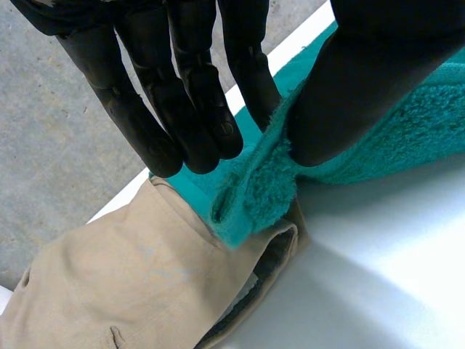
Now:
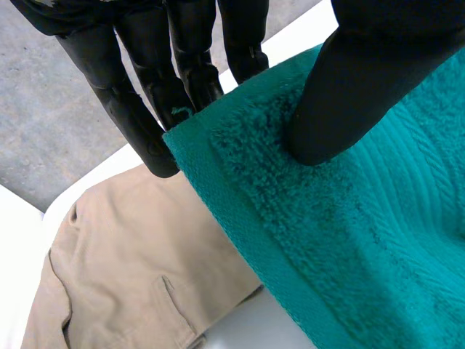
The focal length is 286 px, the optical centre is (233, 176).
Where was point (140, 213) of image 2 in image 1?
[95, 261]
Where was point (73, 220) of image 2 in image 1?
[25, 285]
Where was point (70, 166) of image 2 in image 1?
[45, 238]
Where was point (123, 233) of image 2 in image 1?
[74, 286]
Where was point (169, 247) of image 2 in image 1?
[124, 293]
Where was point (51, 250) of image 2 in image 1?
out of view
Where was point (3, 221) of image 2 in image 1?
out of view
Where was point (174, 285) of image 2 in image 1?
[125, 336]
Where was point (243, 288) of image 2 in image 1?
[204, 324]
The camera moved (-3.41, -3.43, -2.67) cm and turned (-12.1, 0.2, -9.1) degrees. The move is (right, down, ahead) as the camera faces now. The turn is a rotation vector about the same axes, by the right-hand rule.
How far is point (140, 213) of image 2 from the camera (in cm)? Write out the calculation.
Match in image 1: (95, 261)
Lens distortion: small
With the camera's turn undone = (95, 261) rotated by (12.1, -0.2, 9.1) degrees = (91, 177)
Shift in x = 91 - 140 = -49 px
Pixels from centre = 91 - 233 = -142 px
Depth = (focal length · move right - pixels from centre · move ahead) / shift = (286 · (-3.41) - (-142) · (-2.67)) / (-49) = (-975.26 - 379.14) / (-49) = -1354.4 / (-49) = 27.6 cm
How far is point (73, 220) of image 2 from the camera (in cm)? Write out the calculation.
Match in image 1: (25, 285)
Lens distortion: small
With the camera's turn undone = (25, 285) rotated by (12.1, -0.2, 9.1) degrees = (23, 188)
Shift in x = 23 - 73 = -50 px
Pixels from centre = 23 - 233 = -210 px
Depth = (focal length · move right - pixels from centre · move ahead) / shift = (286 · (-3.41) - (-210) · (-2.67)) / (-50) = (-975.26 - 560.7) / (-50) = -1535.96 / (-50) = 30.7 cm
